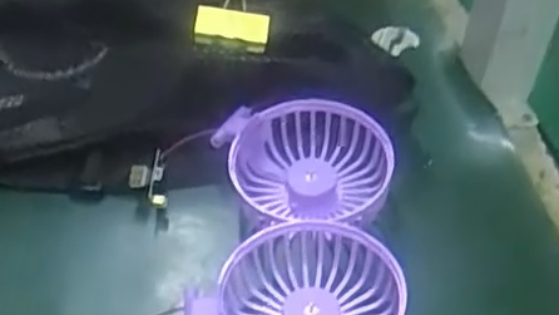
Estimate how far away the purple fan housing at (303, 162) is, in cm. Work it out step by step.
Endpoints: (211, 143), (392, 143)
True size ≈ 10.4 cm
Size in pixels = 392 - 211 = 181 px
Focal length ≈ 750 px
Distance = focal length * true size / size in pixels = 750 * 10.4 / 181 = 43.1 cm
